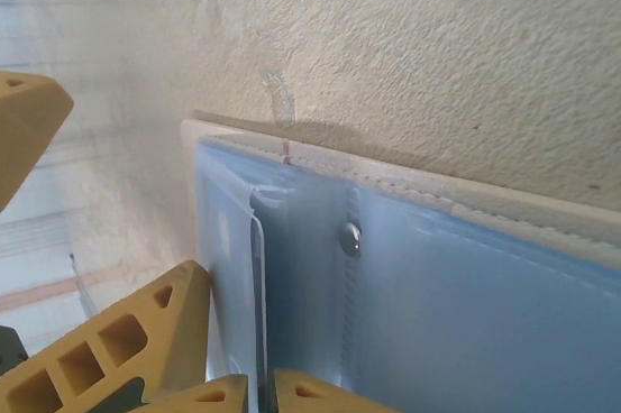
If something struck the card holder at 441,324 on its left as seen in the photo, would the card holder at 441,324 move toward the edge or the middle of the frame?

the edge

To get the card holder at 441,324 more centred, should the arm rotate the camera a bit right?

yes

